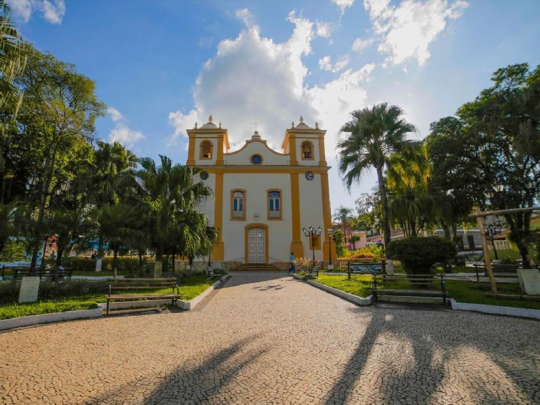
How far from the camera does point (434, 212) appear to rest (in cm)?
1668

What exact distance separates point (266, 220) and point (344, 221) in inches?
1527

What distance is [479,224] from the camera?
26.3 ft

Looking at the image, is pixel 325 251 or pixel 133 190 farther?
pixel 325 251

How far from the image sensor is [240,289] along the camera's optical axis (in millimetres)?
10188

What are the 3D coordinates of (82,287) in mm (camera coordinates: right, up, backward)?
(-5923, -2693, -8199)

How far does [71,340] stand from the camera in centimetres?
411

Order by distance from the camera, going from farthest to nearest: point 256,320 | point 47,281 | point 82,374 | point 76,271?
point 76,271, point 47,281, point 256,320, point 82,374

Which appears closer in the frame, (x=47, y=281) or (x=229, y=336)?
(x=229, y=336)

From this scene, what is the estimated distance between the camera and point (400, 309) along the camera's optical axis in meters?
6.39

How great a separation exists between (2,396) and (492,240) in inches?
855

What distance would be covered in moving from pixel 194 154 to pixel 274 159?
6.91 meters

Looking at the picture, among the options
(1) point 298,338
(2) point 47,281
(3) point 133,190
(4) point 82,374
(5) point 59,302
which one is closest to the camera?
(4) point 82,374

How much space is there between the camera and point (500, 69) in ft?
45.1

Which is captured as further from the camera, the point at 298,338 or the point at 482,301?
the point at 482,301

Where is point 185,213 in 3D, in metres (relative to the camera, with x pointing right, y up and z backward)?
(-3.64, -0.48, -11.27)

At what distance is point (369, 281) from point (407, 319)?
534 cm

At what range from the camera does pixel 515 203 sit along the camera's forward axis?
36.5ft

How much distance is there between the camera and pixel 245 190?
72.2ft

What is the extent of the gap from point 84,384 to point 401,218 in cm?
1952

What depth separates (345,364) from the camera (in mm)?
3194

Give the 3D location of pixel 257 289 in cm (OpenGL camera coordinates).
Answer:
(-48, -339, -1031)

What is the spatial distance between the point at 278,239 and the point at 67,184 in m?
15.3
